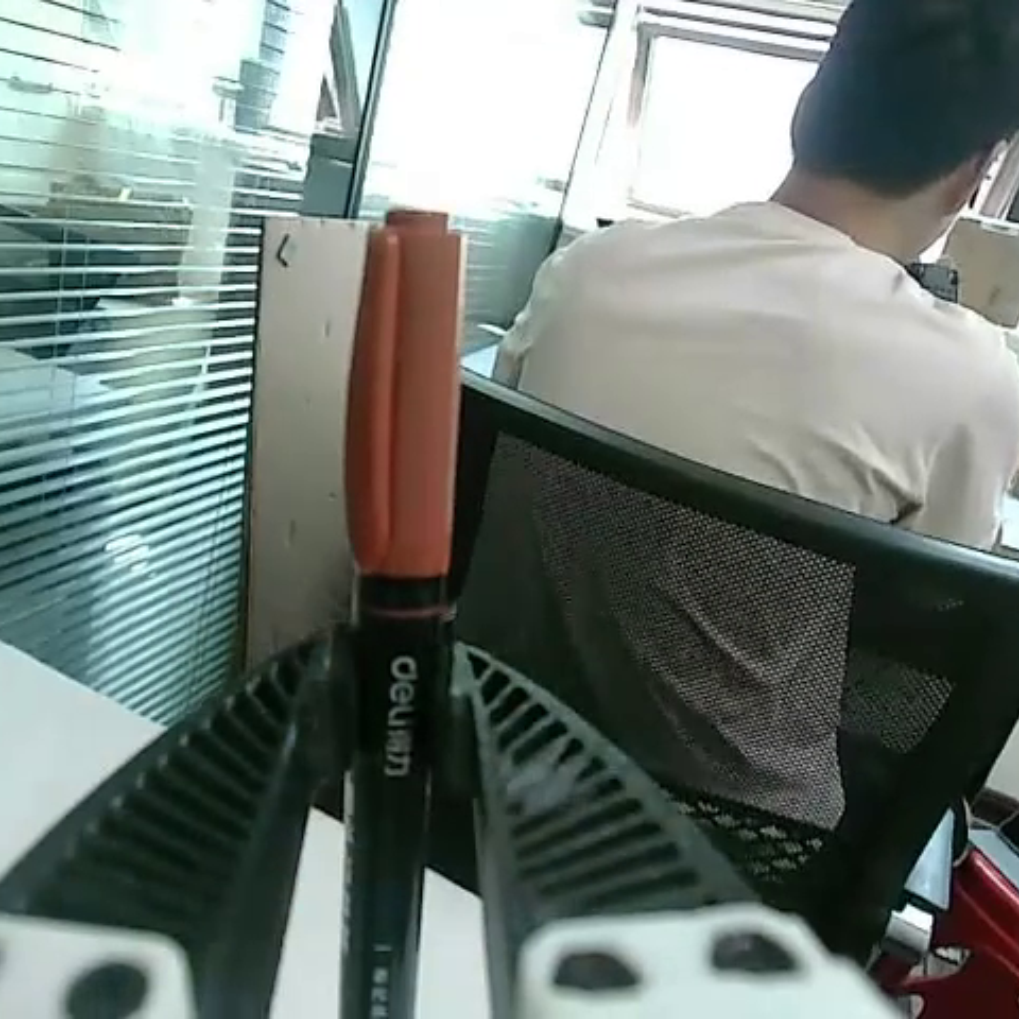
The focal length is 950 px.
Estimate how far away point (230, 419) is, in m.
1.27
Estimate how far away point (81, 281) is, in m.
1.01
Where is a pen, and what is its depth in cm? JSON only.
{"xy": [402, 376], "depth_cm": 12.1}
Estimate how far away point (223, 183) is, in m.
1.13
